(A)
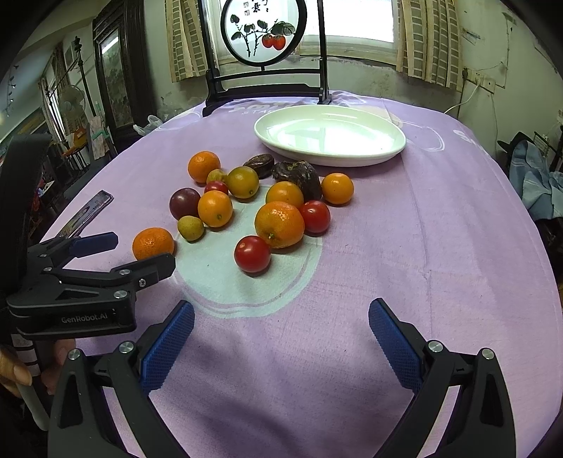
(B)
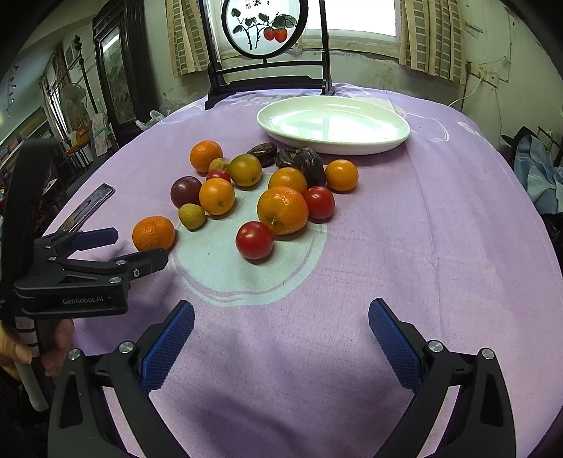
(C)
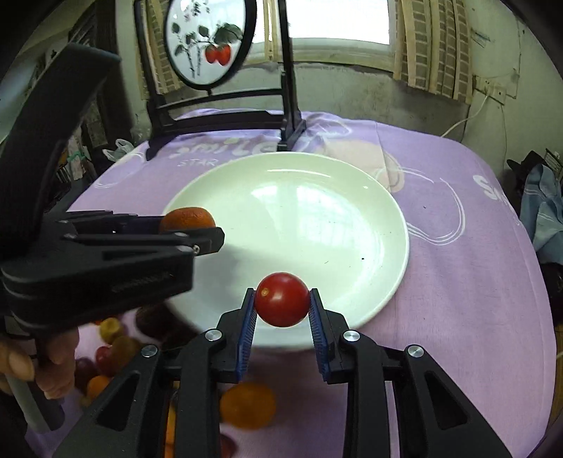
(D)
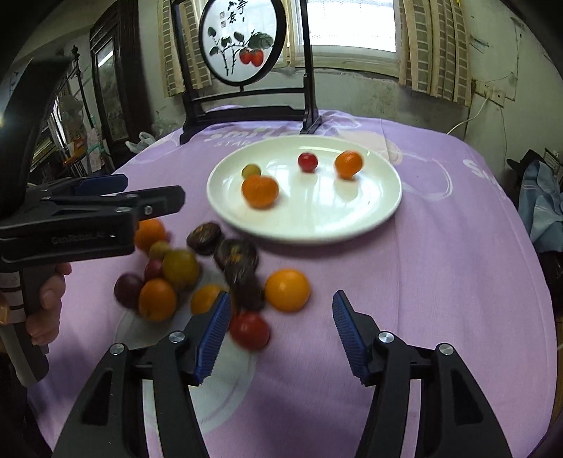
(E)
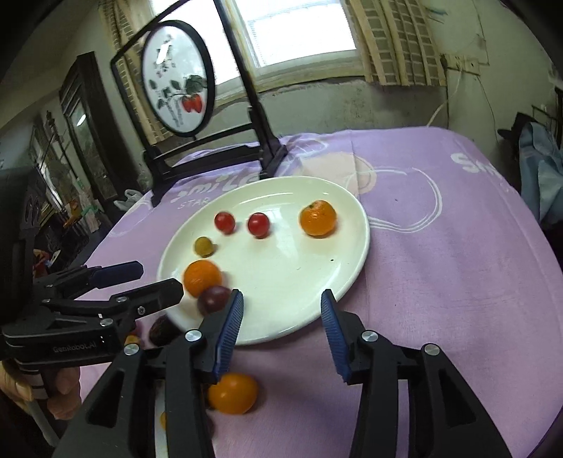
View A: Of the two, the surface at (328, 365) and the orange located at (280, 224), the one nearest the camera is the surface at (328, 365).
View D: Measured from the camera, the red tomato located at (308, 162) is 300 millimetres away.
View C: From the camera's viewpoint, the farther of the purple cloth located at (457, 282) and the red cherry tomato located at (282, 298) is the purple cloth.
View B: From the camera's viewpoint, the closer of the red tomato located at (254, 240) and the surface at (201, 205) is the red tomato located at (254, 240).
